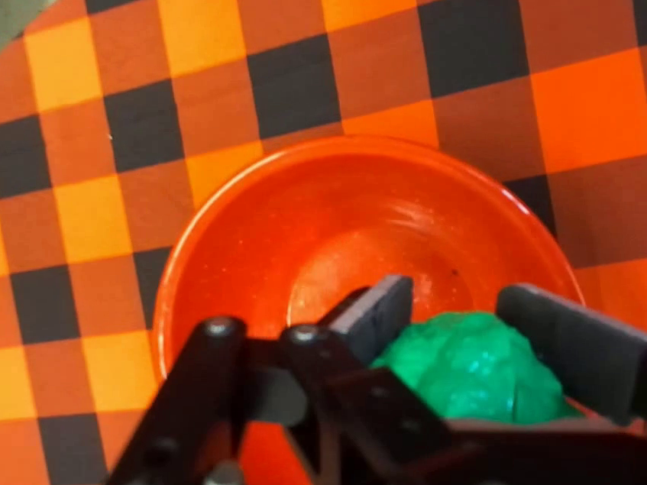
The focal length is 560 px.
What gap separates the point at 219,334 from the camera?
0.392 ft

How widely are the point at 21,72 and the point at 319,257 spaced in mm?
195

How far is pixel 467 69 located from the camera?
0.23 metres

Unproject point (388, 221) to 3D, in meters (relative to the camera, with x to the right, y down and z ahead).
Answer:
(0.028, -0.009, 0.244)

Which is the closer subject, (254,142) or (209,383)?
(209,383)

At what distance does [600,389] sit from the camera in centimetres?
9.7

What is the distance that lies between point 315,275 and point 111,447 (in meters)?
0.15

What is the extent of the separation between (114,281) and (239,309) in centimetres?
8.5

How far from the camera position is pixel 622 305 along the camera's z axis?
0.724 feet

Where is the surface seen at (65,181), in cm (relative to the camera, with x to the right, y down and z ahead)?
(-13.8, -3.3, 30.4)

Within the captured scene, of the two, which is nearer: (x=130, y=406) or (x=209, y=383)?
(x=209, y=383)

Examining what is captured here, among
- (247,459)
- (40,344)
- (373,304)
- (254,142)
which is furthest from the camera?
(40,344)

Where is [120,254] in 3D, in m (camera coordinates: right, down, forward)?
(-0.106, 0.006, 0.298)

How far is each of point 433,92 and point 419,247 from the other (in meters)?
0.07

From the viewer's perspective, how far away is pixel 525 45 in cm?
22.4

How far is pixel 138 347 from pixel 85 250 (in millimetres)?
59

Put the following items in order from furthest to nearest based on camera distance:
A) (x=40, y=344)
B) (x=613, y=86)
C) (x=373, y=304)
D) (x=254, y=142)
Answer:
(x=40, y=344)
(x=254, y=142)
(x=613, y=86)
(x=373, y=304)

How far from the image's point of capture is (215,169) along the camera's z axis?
0.28 meters

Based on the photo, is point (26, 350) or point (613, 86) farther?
point (26, 350)

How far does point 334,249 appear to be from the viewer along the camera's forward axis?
0.26 metres

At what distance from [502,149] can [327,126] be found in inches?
3.06

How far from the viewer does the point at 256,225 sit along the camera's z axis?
0.24 m

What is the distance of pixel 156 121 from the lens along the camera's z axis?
0.28 m
